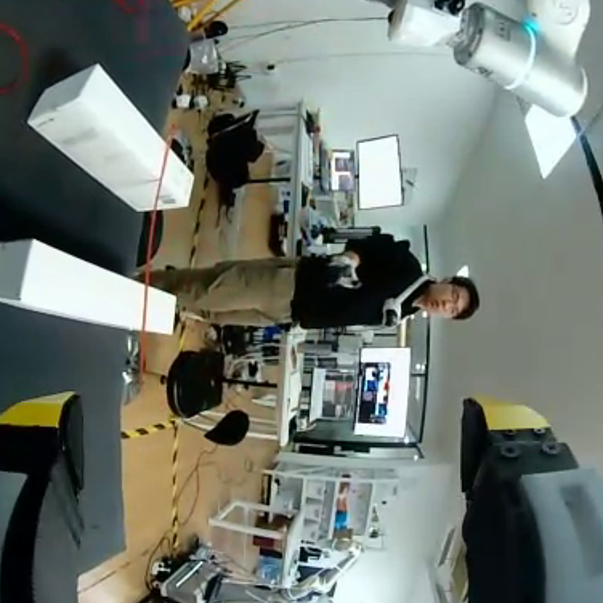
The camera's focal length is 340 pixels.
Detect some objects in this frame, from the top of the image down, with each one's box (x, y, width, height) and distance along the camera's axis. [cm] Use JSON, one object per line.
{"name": "white box", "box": [29, 66, 165, 146], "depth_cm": 32.9}
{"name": "white desk", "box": [255, 103, 58, 154], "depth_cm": 278.0}
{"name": "computer monitor", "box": [356, 135, 48, 75], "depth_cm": 248.4}
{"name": "computer monitor", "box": [329, 149, 27, 43], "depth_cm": 262.5}
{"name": "white desk", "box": [253, 327, 53, 122], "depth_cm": 177.5}
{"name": "computer monitor", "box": [354, 348, 57, 90], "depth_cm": 204.3}
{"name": "black office chair", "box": [165, 350, 101, 96], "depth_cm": 148.4}

